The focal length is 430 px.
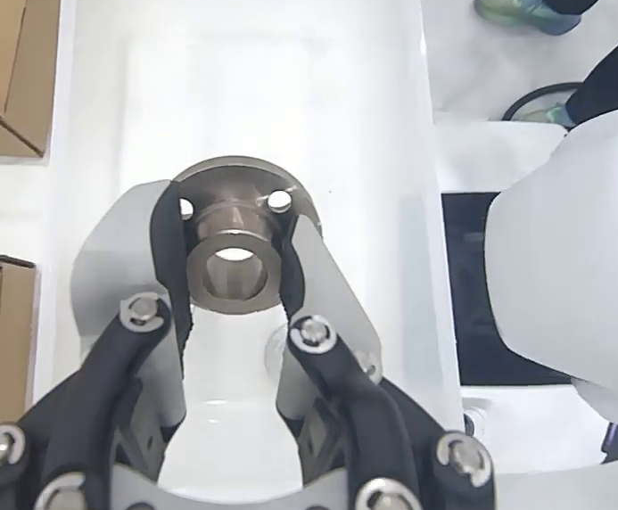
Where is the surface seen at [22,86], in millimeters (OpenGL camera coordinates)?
(-176, 105, -231)

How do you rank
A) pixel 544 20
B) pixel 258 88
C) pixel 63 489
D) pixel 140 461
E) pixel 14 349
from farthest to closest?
1. pixel 544 20
2. pixel 258 88
3. pixel 14 349
4. pixel 140 461
5. pixel 63 489

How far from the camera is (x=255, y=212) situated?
12.5cm

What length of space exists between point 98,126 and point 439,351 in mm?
275

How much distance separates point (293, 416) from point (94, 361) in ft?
0.150

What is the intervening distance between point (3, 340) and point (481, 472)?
0.808 ft

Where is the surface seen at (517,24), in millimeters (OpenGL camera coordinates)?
(586, 647, -1253)

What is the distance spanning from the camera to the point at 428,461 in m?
0.080

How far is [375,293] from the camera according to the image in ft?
1.033

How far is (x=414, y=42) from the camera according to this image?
0.789 feet

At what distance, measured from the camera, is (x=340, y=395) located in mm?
82

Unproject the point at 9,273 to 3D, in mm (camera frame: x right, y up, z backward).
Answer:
(-176, -12, -225)

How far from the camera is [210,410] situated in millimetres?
282

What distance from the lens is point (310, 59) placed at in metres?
0.331

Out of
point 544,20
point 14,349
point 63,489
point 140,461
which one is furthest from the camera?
point 544,20

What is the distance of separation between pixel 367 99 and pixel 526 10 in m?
1.155

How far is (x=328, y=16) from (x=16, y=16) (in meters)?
0.250

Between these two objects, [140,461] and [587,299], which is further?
[587,299]

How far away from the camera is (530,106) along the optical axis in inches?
49.15

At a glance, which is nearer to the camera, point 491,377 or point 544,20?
point 491,377

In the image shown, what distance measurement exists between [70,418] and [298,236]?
0.072 meters

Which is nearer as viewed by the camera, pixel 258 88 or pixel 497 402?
pixel 258 88

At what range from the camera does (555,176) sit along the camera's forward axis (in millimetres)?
333
